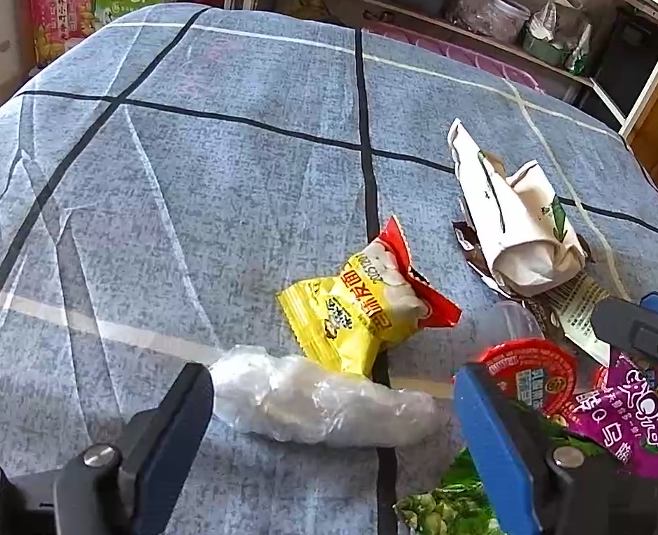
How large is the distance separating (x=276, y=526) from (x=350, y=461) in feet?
0.110

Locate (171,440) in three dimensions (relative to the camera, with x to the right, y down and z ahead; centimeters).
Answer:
(-3.3, 3.7, 8.2)

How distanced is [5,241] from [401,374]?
0.584 ft

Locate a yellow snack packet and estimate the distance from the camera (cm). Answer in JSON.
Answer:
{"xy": [363, 311], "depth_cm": 14.6}

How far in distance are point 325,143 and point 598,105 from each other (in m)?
1.197

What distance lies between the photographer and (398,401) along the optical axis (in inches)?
4.97

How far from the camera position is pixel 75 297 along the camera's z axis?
0.146m

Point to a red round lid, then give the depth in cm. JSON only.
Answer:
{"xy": [531, 377], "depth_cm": 13.5}

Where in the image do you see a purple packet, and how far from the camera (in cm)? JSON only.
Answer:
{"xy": [635, 423], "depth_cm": 12.2}

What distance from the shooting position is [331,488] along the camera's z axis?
0.126 m

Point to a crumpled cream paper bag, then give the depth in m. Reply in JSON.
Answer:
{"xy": [517, 224], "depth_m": 0.163}

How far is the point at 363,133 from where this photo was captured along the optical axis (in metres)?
0.268

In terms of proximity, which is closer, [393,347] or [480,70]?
[393,347]

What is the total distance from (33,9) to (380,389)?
4.464ft

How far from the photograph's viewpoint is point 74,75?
24.9 cm

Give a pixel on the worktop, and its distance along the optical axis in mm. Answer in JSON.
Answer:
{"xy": [198, 168], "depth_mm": 210}

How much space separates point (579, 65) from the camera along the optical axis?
101.1cm

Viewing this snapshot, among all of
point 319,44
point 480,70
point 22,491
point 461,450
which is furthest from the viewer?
point 480,70

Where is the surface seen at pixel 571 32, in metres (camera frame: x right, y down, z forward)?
(0.692, -0.665, 0.950)

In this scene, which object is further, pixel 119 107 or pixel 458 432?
pixel 119 107

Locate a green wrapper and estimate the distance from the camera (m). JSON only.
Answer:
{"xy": [454, 524], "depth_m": 0.111}

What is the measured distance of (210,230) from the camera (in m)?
0.183

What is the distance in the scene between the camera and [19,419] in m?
0.110
